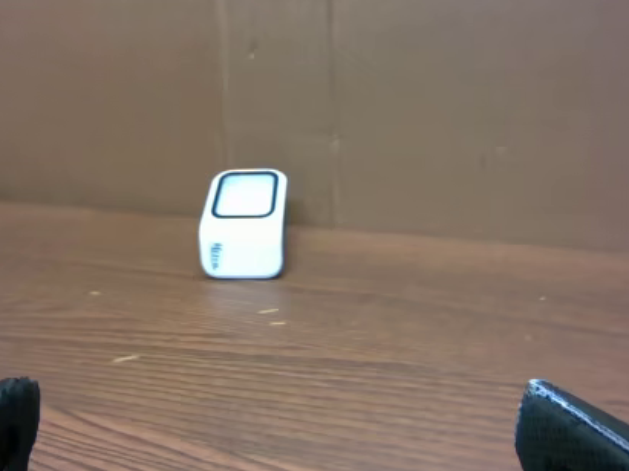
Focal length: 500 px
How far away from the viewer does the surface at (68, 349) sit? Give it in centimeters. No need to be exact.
43 cm.

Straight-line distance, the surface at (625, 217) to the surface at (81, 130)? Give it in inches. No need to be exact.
Best guess: 29 in.

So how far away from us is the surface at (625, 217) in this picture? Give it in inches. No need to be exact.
Approximately 23 in.

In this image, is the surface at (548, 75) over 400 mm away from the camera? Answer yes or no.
Yes

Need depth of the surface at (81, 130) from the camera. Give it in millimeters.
It's roughly 735 mm from the lens.

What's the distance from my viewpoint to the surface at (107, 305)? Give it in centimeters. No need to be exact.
50 cm from the camera.

